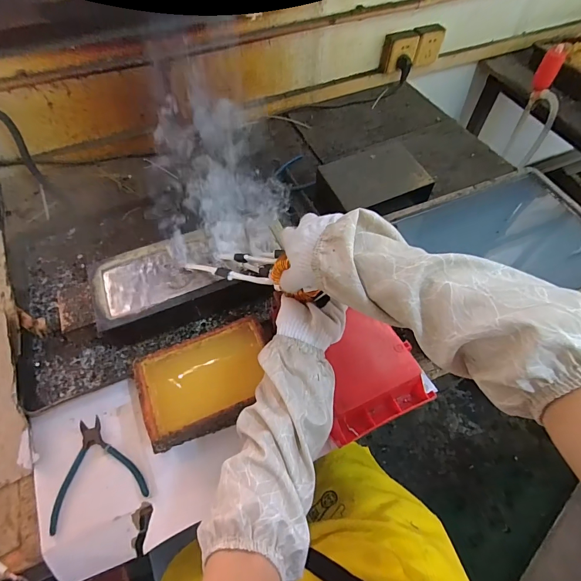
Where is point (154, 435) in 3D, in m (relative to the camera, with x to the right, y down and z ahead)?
(-0.183, 0.195, 0.485)

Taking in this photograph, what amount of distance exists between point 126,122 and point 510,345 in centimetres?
95.1

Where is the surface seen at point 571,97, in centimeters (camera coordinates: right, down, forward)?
(83.0, -57.0, 106.2)

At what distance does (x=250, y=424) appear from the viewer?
38.3 cm

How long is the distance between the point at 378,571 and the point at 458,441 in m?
0.978

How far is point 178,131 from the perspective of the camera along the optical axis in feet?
2.333

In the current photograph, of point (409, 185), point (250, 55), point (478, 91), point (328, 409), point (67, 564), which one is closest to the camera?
point (328, 409)

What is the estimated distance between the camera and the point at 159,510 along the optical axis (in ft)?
1.607

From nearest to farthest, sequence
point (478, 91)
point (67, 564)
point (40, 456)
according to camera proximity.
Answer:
point (67, 564) < point (40, 456) < point (478, 91)

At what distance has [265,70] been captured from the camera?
0.927 meters

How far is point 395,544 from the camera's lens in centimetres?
47.6

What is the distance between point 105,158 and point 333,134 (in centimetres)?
59.0

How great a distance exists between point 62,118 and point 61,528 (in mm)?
827

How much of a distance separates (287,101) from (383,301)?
88.2 cm

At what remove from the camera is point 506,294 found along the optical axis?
259mm

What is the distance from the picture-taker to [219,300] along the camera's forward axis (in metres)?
0.657

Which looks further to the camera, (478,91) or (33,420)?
(478,91)

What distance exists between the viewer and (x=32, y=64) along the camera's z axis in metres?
0.733

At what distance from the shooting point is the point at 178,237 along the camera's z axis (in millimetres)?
638

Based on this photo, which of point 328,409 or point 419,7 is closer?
point 328,409

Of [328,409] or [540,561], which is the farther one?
[540,561]

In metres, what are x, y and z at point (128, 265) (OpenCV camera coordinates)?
(-0.278, -0.043, 0.616)

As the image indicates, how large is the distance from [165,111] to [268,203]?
0.976ft
